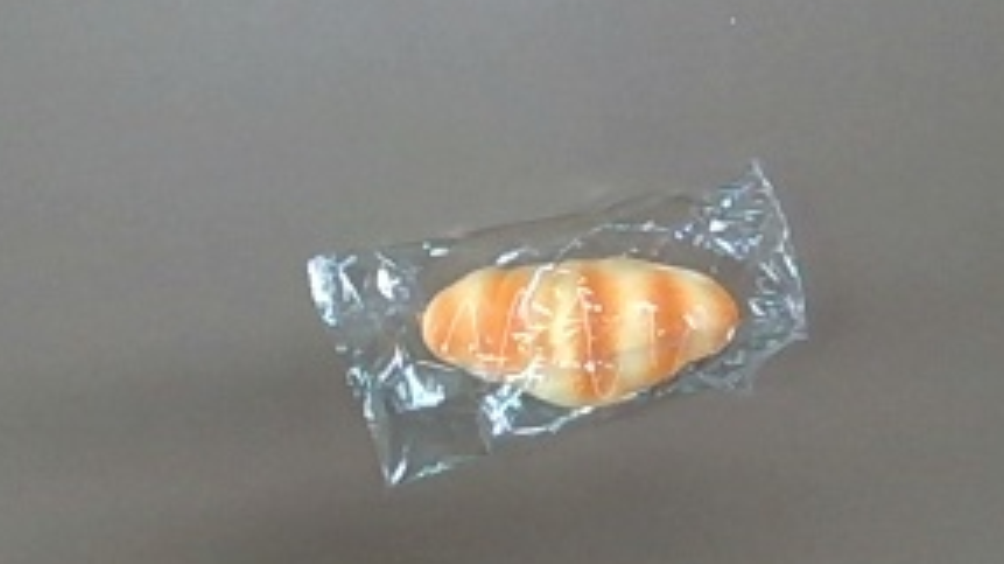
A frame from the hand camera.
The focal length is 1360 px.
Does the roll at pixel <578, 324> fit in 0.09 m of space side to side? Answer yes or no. yes
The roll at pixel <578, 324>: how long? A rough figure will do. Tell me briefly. Along its longest axis, the roll at pixel <578, 324> measures 0.13 m.
